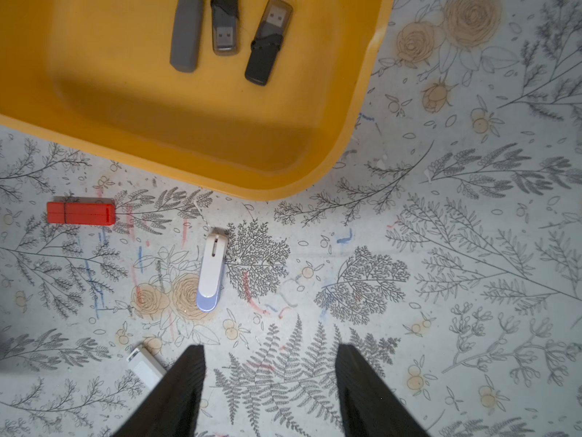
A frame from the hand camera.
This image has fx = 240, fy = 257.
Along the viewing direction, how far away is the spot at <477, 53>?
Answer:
7.5 in
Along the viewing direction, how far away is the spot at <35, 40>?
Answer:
6.6 in
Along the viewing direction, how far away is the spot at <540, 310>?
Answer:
8.1 in
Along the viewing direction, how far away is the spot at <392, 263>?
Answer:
7.9 in
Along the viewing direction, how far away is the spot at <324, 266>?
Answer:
7.9 in
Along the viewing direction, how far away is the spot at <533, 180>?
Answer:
7.8 in
